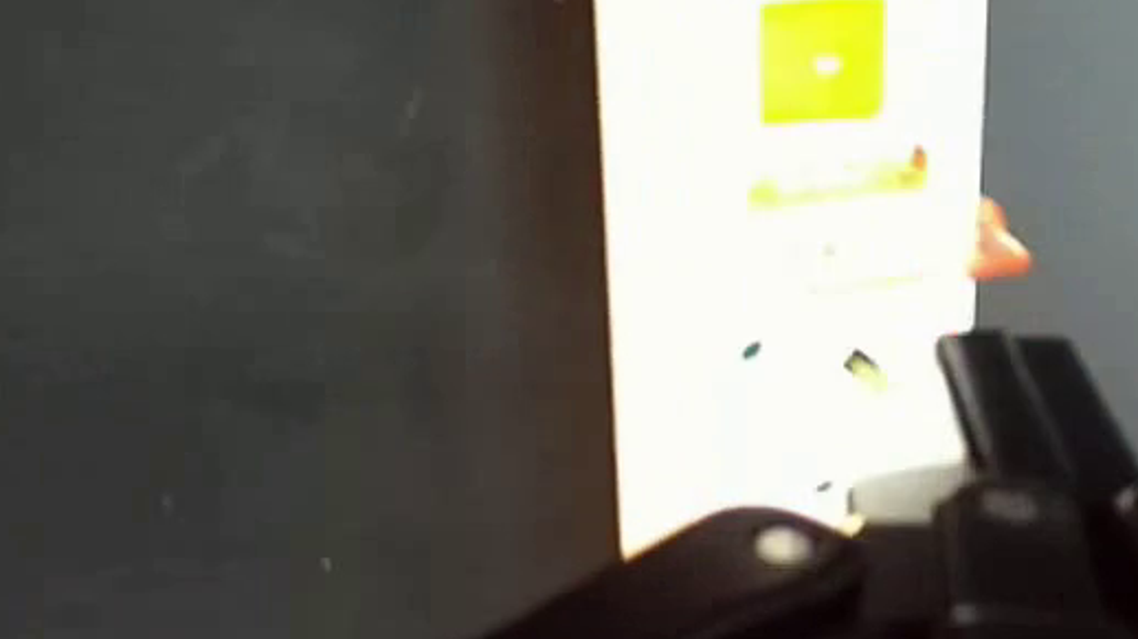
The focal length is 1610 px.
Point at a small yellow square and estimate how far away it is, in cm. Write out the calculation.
Location: (824, 36)
Opposite edges: (760, 62), (883, 56)
Apparent size = sqrt((883 - 760)^2 + (62 - 56)^2) = 123 px
True size: about 1.9 cm
Depth = focal length * true size / apparent size = 1610 * 1.9 / 123 = 24.9 cm
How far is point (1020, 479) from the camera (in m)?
0.133
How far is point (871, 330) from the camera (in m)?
0.260
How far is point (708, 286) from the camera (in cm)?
24.8
